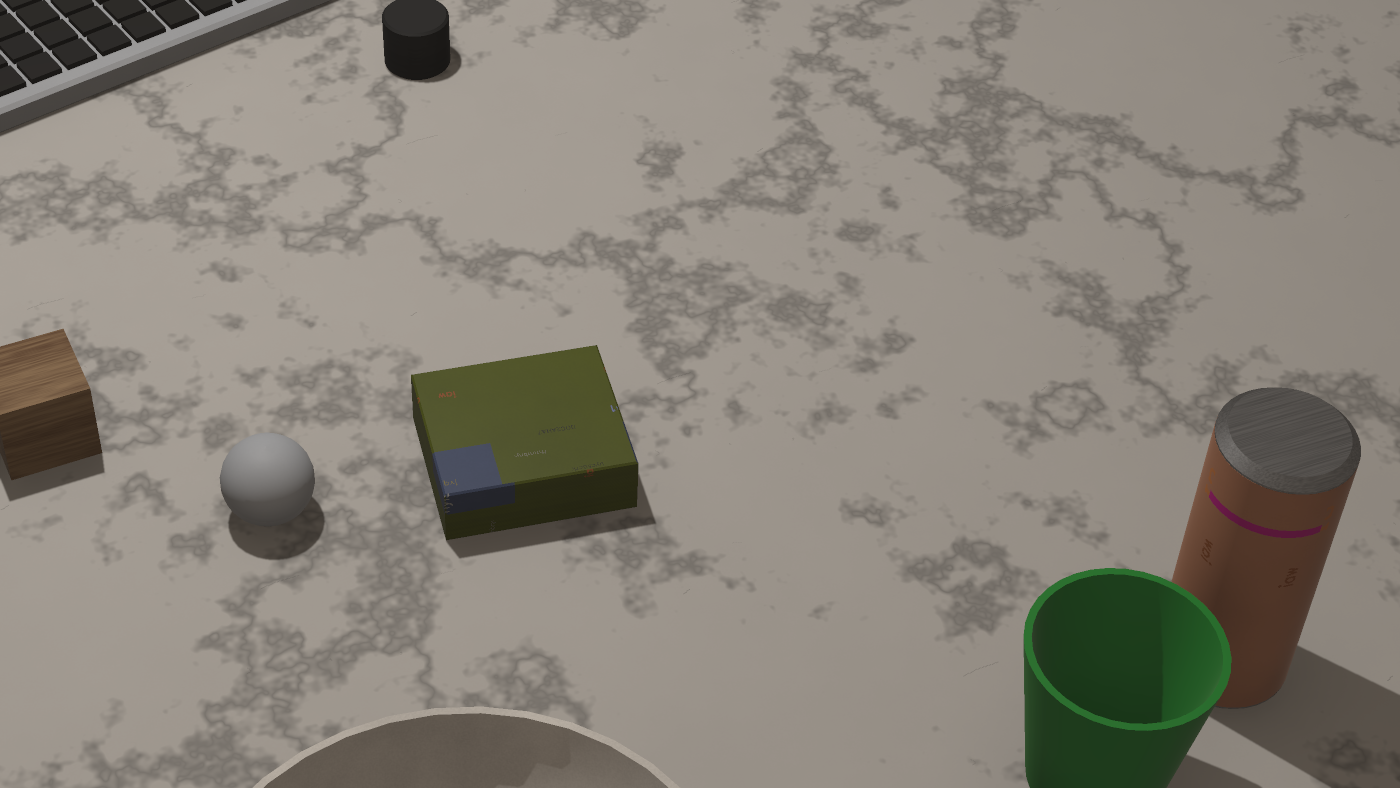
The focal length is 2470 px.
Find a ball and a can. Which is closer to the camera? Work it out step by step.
Ball: pixel (267, 479), depth ≈ 99.5 cm
Can: pixel (1266, 528), depth ≈ 89.7 cm
Comparison: 89.7 < 99.5
Closer: can
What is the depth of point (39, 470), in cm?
103.6
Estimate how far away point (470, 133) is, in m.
1.21
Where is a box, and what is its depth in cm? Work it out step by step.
Location: (523, 442)
Opposite edges: (424, 458), (624, 423)
Span in the image = sqrt((624 - 424)^2 + (458 - 423)^2) = 203 px
Actual span ≈ 8.4 cm
Distance = focal length * actual span / span in the image = 2470 * 8.4 / 203 = 102.2 cm
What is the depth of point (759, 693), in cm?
97.1
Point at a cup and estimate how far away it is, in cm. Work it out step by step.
Location: (1117, 674)
Opposite edges: (1024, 678), (1228, 678)
Span in the image = 1228 - 1024 = 204 px
Actual span ≈ 7.3 cm
Distance = focal length * actual span / span in the image = 2470 * 7.3 / 204 = 88.4 cm
